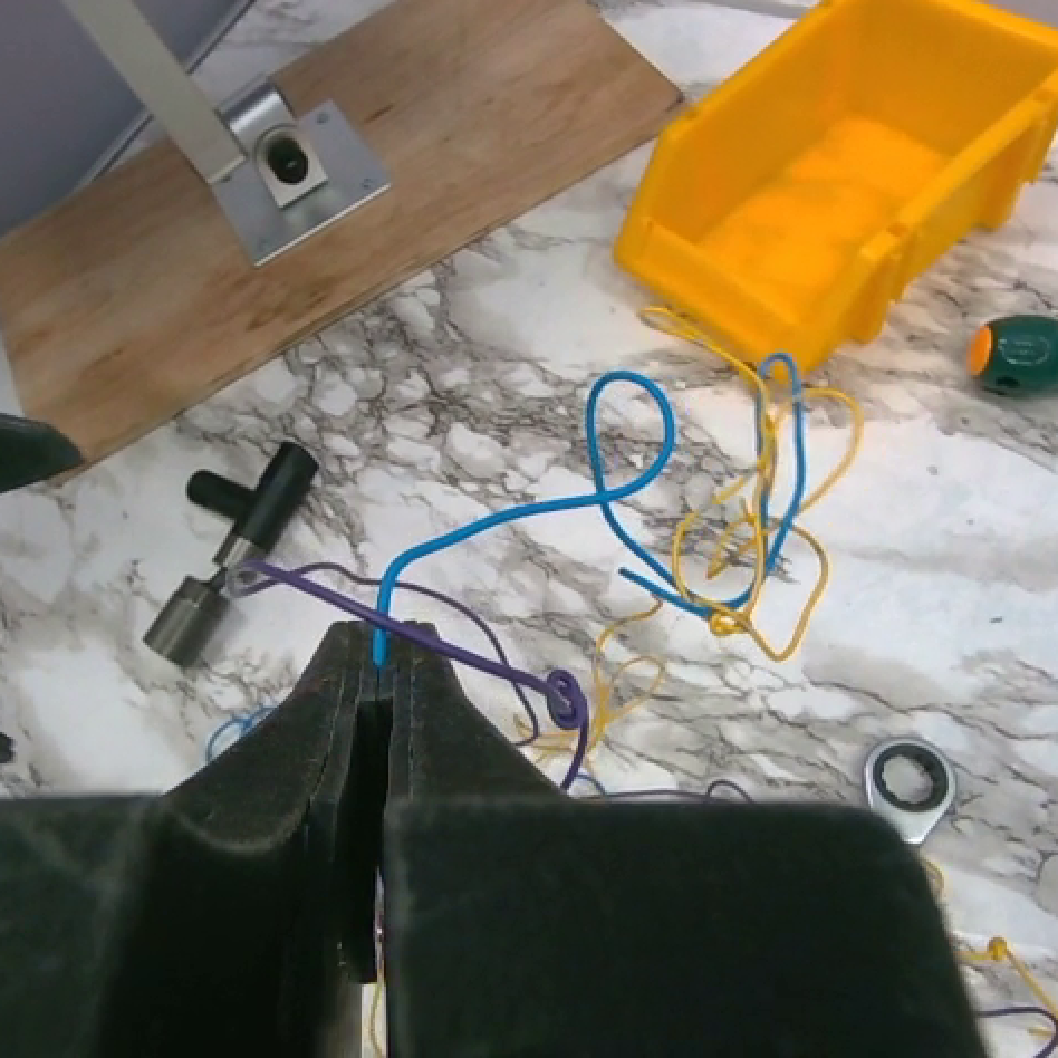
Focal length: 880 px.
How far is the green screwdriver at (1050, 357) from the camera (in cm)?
37.4
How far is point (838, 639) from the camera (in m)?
0.372
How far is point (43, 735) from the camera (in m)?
0.460
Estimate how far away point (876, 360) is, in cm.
41.8
